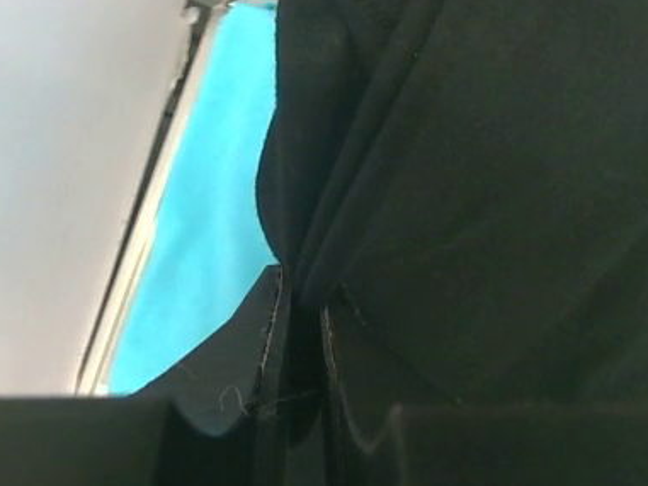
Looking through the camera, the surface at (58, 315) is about 38.7 centimetres away.
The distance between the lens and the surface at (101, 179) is 38.9 centimetres.
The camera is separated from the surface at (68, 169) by 36.5 centimetres.
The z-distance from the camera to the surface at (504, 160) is 14.1 centimetres.
